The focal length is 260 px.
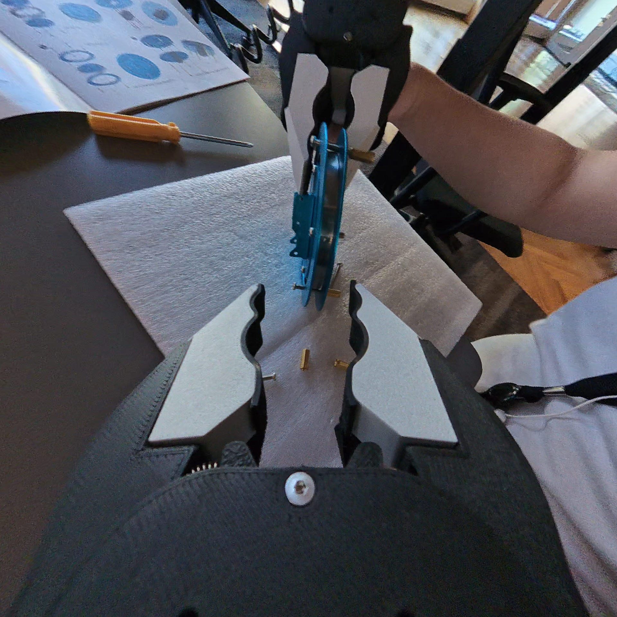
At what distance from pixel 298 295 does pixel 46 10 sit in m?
0.389

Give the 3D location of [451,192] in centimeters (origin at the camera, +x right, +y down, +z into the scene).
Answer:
(51.7, -42.3, 93.9)

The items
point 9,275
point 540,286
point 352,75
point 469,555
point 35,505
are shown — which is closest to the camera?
point 469,555

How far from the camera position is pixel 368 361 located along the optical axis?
0.084m

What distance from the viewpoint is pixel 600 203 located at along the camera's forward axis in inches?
10.19

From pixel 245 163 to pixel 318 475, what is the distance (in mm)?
302

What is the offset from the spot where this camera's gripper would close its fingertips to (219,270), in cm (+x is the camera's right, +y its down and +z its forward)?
(-7.2, -1.7, 5.8)

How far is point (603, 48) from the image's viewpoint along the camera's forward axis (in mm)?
929

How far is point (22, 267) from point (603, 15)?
23.398ft

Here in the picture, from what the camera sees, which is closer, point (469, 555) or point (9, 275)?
point (469, 555)

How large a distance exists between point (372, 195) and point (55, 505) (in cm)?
37.5

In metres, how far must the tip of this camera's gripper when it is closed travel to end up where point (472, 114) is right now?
0.267

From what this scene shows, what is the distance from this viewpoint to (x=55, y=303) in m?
0.164

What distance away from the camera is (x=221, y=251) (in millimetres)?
219

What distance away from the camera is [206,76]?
31.8cm

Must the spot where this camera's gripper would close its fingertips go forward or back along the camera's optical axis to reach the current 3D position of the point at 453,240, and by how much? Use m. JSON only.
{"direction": "forward", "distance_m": 1.431}

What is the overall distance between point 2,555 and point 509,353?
39.4 cm

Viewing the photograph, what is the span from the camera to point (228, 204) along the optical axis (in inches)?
9.56

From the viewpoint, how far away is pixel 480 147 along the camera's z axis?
0.272 m

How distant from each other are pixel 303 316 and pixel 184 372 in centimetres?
14.3

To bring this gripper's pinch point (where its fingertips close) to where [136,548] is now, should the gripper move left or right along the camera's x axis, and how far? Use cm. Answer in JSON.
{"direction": "left", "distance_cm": 2.8}

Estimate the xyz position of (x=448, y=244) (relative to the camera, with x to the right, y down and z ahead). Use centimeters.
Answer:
(85.1, -38.9, 157.8)

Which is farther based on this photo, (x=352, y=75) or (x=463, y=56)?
(x=463, y=56)

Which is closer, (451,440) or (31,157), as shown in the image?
(451,440)

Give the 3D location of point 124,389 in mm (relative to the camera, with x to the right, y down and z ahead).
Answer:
(-111, 49, 157)

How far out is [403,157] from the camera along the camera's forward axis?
61.5 cm

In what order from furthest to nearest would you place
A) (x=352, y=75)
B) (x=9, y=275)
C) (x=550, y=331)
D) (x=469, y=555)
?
(x=550, y=331)
(x=352, y=75)
(x=9, y=275)
(x=469, y=555)
